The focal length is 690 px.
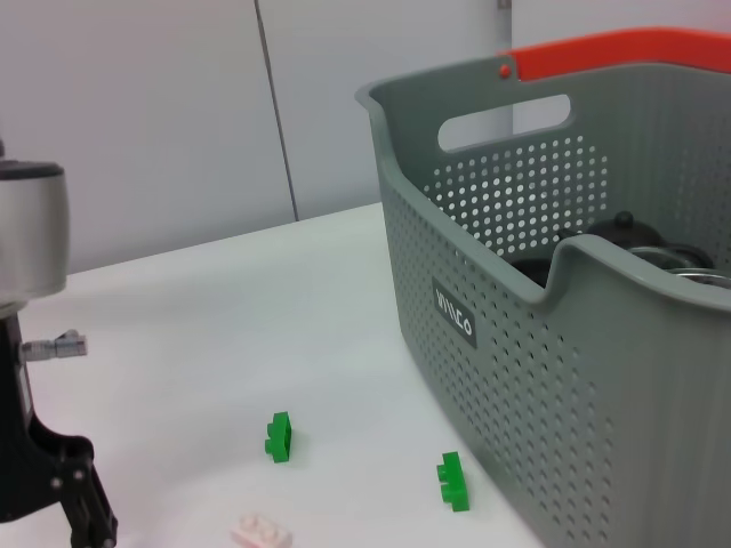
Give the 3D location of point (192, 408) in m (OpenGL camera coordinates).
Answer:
(-0.128, -0.093, -0.496)

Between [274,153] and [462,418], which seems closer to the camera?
[462,418]

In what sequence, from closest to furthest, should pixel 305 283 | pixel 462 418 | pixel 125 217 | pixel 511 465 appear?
pixel 511 465
pixel 462 418
pixel 305 283
pixel 125 217

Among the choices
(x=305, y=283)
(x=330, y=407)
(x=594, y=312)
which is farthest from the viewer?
(x=305, y=283)

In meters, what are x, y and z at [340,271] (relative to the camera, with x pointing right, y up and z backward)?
(-0.030, 0.006, -0.649)

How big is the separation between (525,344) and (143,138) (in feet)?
1.737

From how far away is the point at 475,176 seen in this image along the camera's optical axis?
0.533 m

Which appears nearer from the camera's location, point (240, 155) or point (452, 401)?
point (452, 401)

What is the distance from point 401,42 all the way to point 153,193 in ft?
1.008

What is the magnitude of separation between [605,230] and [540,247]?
5.5 centimetres

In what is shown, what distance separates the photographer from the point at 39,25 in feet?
2.079

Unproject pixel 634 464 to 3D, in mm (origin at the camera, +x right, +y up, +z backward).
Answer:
(95, -67, -253)

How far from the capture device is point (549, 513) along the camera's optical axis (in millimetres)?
331

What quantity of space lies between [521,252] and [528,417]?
10.84 inches

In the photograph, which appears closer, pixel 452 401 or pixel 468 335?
pixel 468 335

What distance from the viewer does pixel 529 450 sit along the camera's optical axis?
1.083 feet

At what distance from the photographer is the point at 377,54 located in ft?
2.423

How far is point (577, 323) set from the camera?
0.256m

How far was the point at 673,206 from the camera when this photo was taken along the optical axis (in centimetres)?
55.5

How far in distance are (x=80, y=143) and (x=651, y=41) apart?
525mm

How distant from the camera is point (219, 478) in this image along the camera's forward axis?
16.97 inches

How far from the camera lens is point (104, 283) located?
2.250 ft

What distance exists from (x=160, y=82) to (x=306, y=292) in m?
0.262
